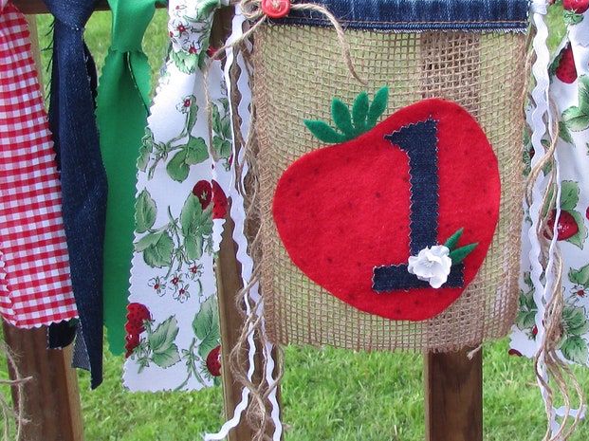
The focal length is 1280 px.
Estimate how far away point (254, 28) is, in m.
0.90
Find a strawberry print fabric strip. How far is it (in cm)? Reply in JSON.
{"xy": [180, 206], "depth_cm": 95.4}
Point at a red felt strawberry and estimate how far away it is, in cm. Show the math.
Pixel: (390, 204)
Opposite edges: (301, 270), (483, 134)
Apparent size = sqrt((483 - 301)**2 + (270 - 134)**2) = 227 px
True size ~ 16.7 cm
Depth = focal length * true size / apparent size = 1280 * 16.7 / 227 = 94.2 cm
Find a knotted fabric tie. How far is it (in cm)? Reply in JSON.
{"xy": [76, 143], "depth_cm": 89.8}
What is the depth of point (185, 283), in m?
0.97
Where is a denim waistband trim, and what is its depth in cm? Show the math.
Pixel: (414, 14)
Opposite edges: (269, 20), (527, 14)
Apparent size = sqrt((527 - 269)**2 + (20 - 14)**2) = 258 px
True size ~ 18.4 cm
Depth = focal length * true size / apparent size = 1280 * 18.4 / 258 = 91.3 cm
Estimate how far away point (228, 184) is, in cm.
96.1
